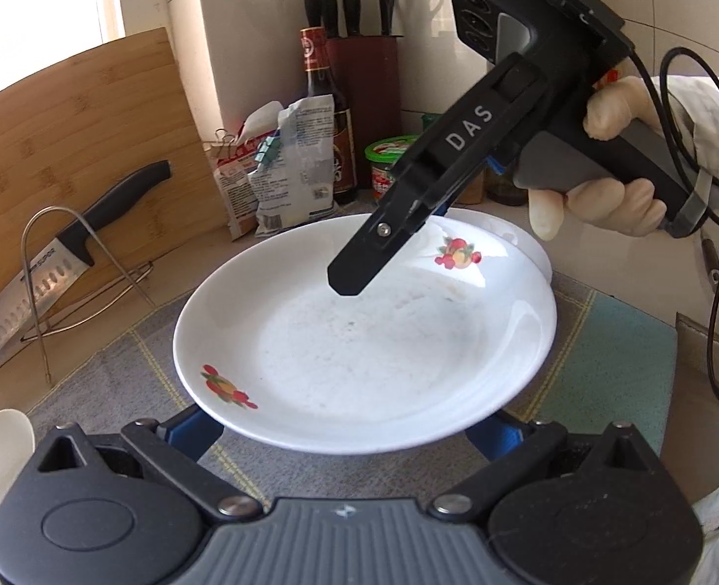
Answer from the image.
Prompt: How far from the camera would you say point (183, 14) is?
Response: Approx. 35.5cm.

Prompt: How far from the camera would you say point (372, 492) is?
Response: Approx. 18.6cm.

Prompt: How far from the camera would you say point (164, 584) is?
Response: Approx. 3.5cm.

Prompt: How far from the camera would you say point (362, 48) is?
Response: Approx. 40.9cm.

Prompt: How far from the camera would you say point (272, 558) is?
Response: Approx. 4.4cm.

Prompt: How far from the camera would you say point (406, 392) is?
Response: Approx. 14.7cm.

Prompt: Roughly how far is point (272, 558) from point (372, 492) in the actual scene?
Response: Approx. 16.0cm.

